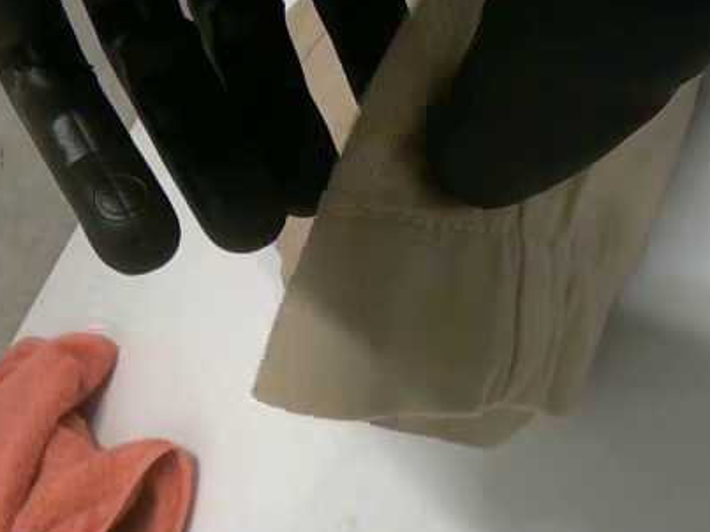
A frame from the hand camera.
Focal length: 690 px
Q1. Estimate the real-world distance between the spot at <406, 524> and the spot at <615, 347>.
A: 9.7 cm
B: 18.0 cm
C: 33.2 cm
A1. A

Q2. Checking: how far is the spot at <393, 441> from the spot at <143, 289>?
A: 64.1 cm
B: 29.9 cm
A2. B

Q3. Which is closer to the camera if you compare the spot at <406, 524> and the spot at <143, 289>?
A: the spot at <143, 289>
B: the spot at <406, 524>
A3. B

